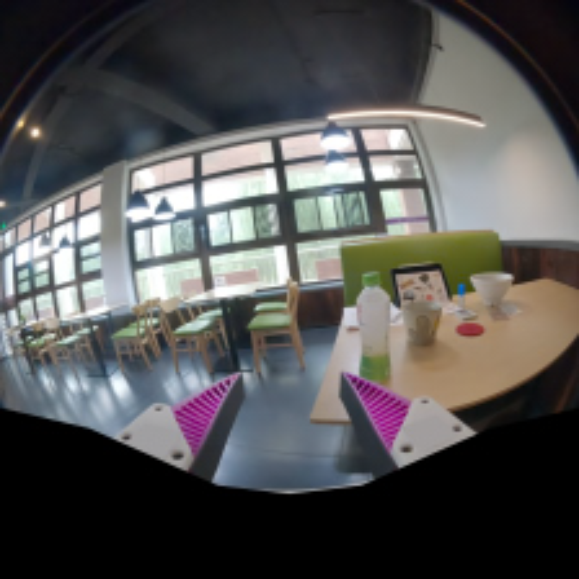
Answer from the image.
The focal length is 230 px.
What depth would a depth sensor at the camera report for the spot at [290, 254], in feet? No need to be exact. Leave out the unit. 11
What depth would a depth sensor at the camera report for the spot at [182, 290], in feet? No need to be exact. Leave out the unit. 11
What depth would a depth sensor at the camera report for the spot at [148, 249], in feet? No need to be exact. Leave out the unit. 11
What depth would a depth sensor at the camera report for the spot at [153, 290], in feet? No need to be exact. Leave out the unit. 11
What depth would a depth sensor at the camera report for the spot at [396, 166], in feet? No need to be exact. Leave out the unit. 11
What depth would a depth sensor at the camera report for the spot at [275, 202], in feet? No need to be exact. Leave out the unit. 11
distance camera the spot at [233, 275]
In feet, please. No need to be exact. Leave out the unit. 11
